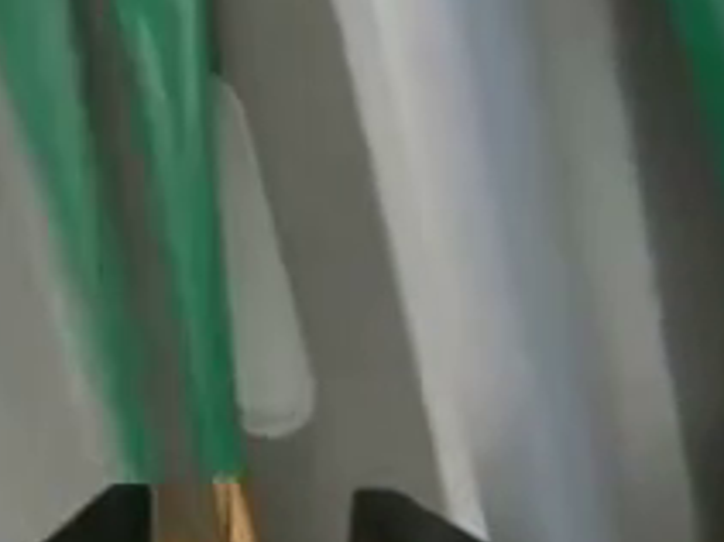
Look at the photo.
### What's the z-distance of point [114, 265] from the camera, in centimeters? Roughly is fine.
12 cm

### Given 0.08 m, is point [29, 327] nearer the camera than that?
no

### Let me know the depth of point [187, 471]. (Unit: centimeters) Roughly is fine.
13 cm

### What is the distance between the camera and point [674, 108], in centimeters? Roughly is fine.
11 cm

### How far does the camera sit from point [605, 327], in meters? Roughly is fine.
0.12 m

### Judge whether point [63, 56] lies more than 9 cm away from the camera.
yes

